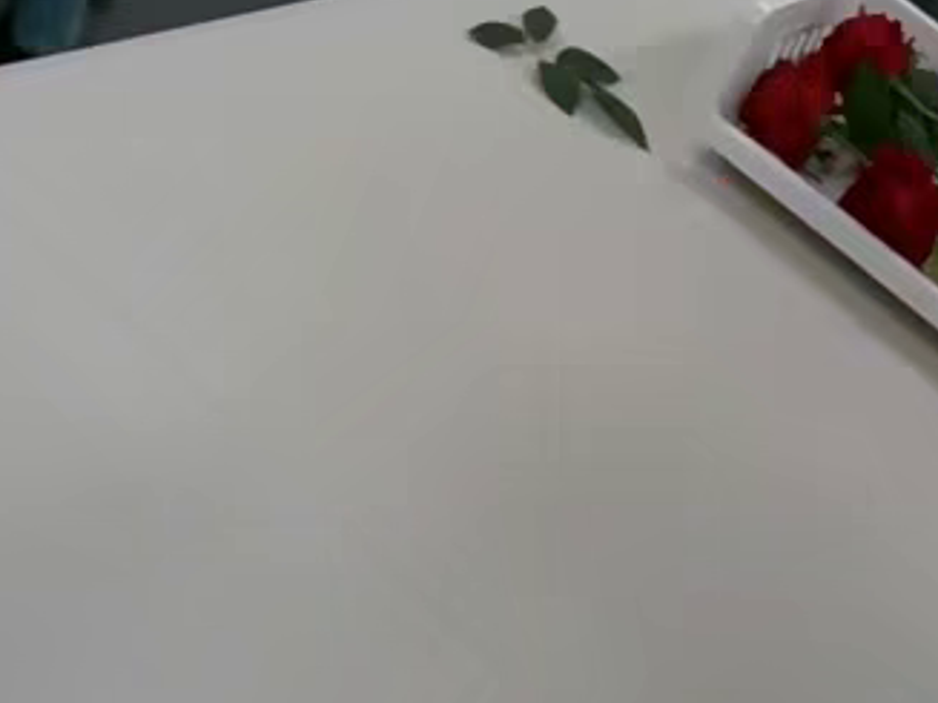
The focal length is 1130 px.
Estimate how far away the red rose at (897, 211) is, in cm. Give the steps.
Physical span: about 6.4 cm
Opposite edges: (880, 235), (931, 167)
Span in the image = sqrt((931 - 880)^2 + (235 - 167)^2) = 85 px
Distance = focal length * physical span / span in the image = 1130 * 6.4 / 85 = 85.1 cm
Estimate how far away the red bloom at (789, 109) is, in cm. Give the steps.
Physical span: about 8.2 cm
Opposite edges: (764, 144), (824, 63)
Span in the image = sqrt((824 - 764)^2 + (144 - 63)^2) = 101 px
Distance = focal length * physical span / span in the image = 1130 * 8.2 / 101 = 91.7 cm
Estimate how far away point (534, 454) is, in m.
0.574
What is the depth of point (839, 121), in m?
0.909
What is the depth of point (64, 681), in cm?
39.5
